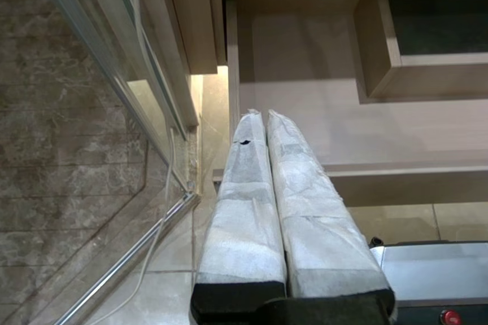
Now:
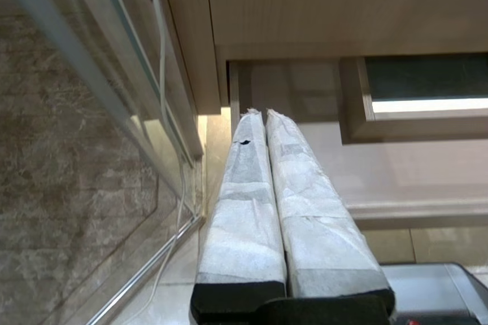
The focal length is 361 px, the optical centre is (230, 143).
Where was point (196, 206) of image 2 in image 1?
[190, 182]
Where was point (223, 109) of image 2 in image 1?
[220, 68]
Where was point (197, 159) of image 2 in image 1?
[192, 130]
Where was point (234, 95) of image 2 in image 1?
[232, 40]
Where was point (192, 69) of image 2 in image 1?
[180, 6]
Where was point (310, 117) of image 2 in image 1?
[321, 74]
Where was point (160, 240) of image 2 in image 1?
[148, 221]
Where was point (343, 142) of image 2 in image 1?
[361, 101]
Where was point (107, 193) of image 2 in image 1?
[89, 169]
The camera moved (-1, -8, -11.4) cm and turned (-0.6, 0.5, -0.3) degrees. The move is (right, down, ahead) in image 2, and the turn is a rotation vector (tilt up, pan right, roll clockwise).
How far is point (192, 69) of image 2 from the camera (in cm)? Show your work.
Match in image 1: (180, 6)
Lens distortion: small
Corrected for the turn = (180, 6) rotated by (0.6, -0.5, 0.3) degrees = (177, 1)
Shift in y = 1 − 69 = -68 px
Pixels from centre = 1 − 143 = -142 px
Depth = (focal length × move down − pixels from centre × move ahead) ÷ shift = (361 × (-8) − (-142) × (-11.4)) ÷ (-68) = (-2888 − 1618.8) ÷ (-68) = -4506.8 ÷ (-68) = 66.3 cm
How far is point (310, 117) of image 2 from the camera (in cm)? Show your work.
Match in image 1: (321, 74)
Lens distortion: small
Corrected for the turn = (321, 74) rotated by (0.6, -0.5, 0.3) degrees = (318, 71)
Shift in y = 71 − 117 = -46 px
Pixels from centre = 71 − 143 = -72 px
Depth = (focal length × move down − pixels from centre × move ahead) ÷ shift = (361 × (-8) − (-72) × (-11.4)) ÷ (-46) = (-2888 − 820.8) ÷ (-46) = -3708.8 ÷ (-46) = 80.6 cm
